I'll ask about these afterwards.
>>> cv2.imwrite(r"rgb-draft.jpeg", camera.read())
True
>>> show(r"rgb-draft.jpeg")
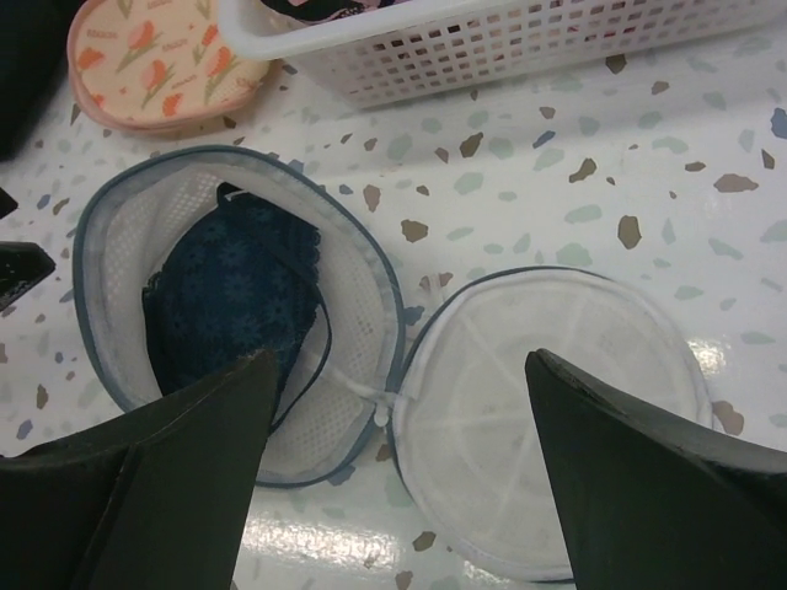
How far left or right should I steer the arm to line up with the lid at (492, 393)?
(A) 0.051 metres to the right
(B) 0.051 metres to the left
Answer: (A) 0.051 metres to the right
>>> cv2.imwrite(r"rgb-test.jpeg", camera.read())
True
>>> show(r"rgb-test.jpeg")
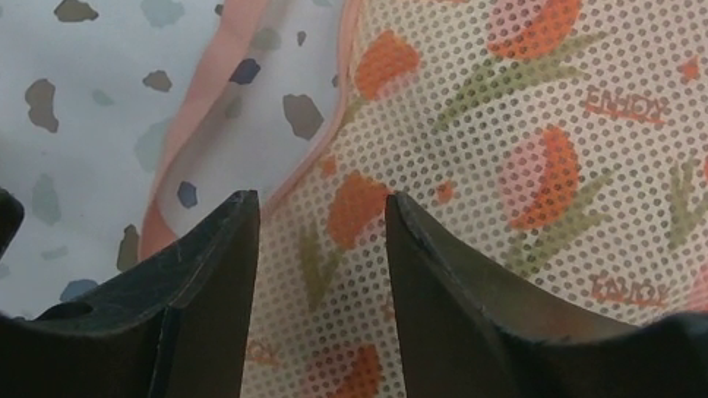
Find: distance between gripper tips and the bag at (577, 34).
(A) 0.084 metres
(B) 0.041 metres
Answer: (A) 0.084 metres
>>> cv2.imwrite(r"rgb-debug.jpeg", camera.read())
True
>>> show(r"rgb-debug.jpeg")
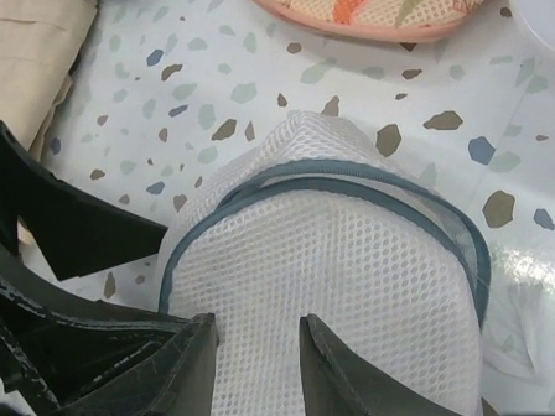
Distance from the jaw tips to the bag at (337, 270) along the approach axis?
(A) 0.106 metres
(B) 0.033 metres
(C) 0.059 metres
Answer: (C) 0.059 metres
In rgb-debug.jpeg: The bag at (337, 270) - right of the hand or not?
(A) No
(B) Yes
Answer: (B) Yes
